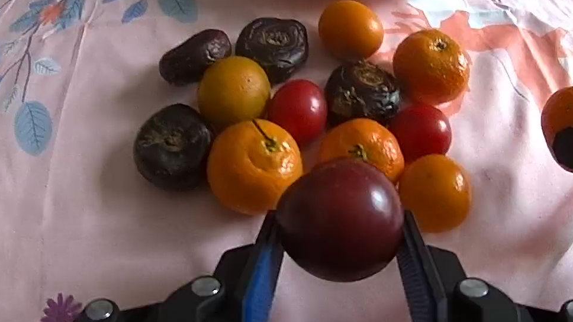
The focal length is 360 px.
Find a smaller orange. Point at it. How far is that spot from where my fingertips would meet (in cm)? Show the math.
Where the fingertips would meet: pixel (337, 221), depth ≈ 13.1 cm
Smaller orange: pixel (362, 138), depth ≈ 15.7 cm
Ahead = object depth − fingertip depth = 15.7 − 13.1 = 2.6 cm
Right of the fingertips ≈ 1.1 cm
Down from the fingertips ≈ -2.9 cm
Total distance = √(ahead² + right² + down²) = √(2.6² + 1.1² + (-2.9)²) = 4.0 cm
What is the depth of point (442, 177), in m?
0.151
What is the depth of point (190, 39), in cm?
17.3
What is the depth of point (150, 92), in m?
0.185
